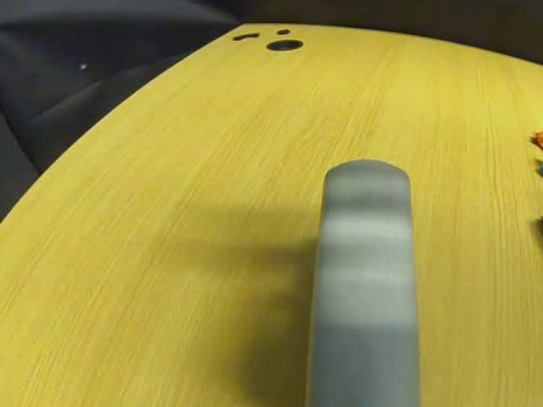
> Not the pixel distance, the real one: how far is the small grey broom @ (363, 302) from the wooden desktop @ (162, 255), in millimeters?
168 mm
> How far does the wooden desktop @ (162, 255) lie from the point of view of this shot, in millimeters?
246 mm
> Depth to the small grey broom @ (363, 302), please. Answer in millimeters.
115 mm
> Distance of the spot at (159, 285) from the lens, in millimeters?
228 mm
